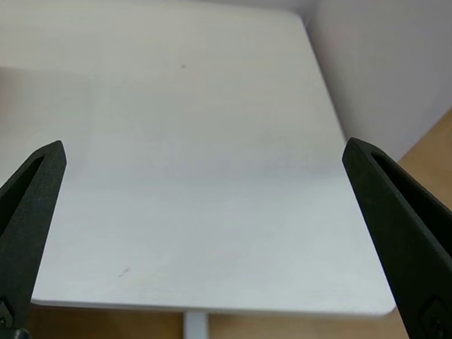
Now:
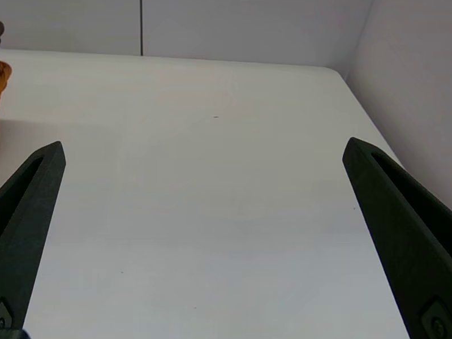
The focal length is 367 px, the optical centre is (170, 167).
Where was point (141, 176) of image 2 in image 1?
[117, 126]
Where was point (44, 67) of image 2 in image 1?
[19, 5]
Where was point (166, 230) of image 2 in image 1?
[137, 175]
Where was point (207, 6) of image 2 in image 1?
out of view
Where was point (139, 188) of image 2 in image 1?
[115, 138]
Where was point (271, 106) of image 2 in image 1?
[233, 54]
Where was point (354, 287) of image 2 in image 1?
[275, 219]
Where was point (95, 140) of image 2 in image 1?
[75, 90]
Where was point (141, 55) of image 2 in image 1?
out of view
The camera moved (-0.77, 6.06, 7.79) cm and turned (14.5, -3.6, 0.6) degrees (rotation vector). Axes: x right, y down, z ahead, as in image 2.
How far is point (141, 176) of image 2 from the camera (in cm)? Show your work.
In image 1: (117, 126)
Lens distortion: small
Corrected for the turn = (117, 126) rotated by (-14.5, 3.6, -0.6) degrees = (140, 220)
Shift in y = 220 - 176 = 44 px
Pixels from centre = 220 - 167 = 53 px
Depth = (focal length * move down - pixels from centre * move ahead) / shift = (367 * 6.06 - 53 * 7.79) / 44 = (2224.02 - 412.87) / 44 = 1811.15 / 44 = 41.2 cm
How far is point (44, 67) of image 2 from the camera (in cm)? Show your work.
In image 1: (19, 5)
Lens distortion: small
Corrected for the turn = (19, 5) rotated by (-14.5, 3.6, -0.6) degrees = (54, 110)
Shift in y = 110 - 67 = 43 px
Pixels from centre = 110 - 167 = -57 px
Depth = (focal length * move down - pixels from centre * move ahead) / shift = (367 * 6.06 - (-57) * 7.79) / 43 = (2224.02 - (-444.03)) / 43 = 2668.05 / 43 = 62.0 cm
